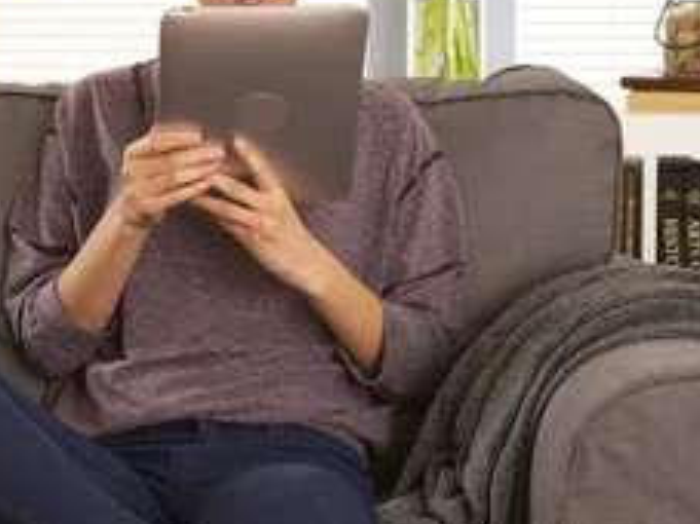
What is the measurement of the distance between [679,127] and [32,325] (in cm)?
109

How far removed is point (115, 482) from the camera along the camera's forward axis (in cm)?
203

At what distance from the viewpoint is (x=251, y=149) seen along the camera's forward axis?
2021 mm

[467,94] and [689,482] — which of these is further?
[467,94]

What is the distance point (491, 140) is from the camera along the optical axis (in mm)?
2406

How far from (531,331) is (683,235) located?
2.91 feet

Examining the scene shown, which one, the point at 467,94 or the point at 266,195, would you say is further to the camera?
the point at 467,94

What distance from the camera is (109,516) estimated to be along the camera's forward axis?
6.20 feet

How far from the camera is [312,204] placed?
2.23 m

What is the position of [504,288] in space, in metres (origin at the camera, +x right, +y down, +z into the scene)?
(0.17, 0.03, 2.37)

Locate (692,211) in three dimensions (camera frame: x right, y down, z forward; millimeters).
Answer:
(482, -72, 2997)

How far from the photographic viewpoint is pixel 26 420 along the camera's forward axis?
194cm

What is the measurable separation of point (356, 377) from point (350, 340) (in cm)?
6

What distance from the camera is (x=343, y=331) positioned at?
2.14m

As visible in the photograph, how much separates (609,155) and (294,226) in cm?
50

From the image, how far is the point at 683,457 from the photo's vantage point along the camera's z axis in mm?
1862

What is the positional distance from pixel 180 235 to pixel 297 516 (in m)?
0.48

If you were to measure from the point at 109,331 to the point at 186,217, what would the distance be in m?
0.15

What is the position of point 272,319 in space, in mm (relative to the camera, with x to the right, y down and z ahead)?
(-80, 59, 2193)

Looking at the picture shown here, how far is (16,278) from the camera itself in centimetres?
228

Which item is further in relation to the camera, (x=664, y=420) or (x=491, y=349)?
(x=491, y=349)
